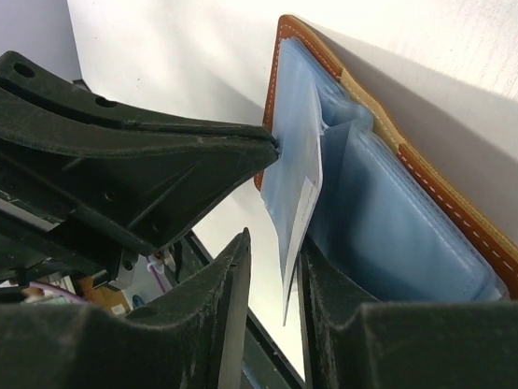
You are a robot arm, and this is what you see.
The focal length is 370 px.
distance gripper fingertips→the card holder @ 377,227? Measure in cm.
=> approx. 5.1 cm
